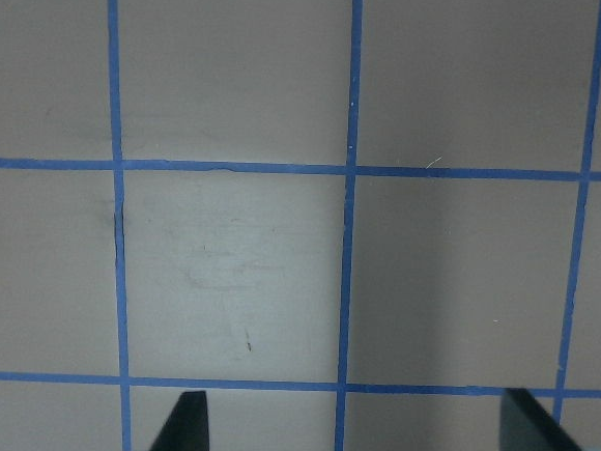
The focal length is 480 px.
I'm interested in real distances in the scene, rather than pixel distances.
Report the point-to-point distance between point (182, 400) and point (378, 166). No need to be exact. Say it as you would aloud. Thirty-nine centimetres
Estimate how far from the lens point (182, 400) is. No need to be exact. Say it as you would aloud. Fourteen centimetres
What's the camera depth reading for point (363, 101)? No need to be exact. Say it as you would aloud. Forty-eight centimetres
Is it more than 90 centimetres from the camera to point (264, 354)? Nope
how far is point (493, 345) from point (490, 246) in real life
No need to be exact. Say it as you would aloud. Eleven centimetres
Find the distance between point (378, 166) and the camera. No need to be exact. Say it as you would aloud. Forty-nine centimetres
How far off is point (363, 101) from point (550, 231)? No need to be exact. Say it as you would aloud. Twenty-four centimetres
